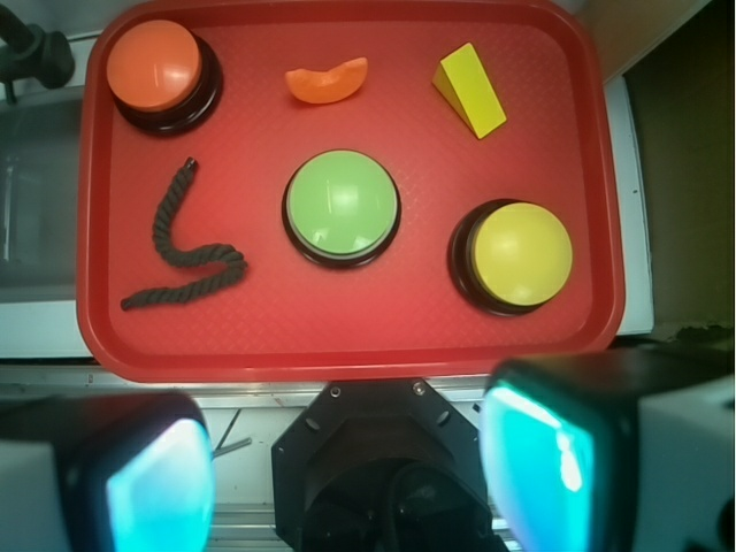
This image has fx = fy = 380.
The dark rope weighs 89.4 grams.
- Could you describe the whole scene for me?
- A red tray holds three round domed buttons with dark bases, one orange, one green and one yellow, along with a dark twisted rope, a curved orange piece and a yellow wedge-shaped block. At the bottom of the view are two blurry gripper fingers with glowing blue-white faces and a black mechanical part between them.
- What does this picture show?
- It shows a robot gripper's view of a red tray with three colourful domed buttons, a piece of dark rope, a curved orange item and a yellow wedge on it.
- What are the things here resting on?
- A red tray
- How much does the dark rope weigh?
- The dark rope weighs 89.4 grams.
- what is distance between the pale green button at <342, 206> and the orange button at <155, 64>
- 17.3cm
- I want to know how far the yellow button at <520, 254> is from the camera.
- 26.7cm
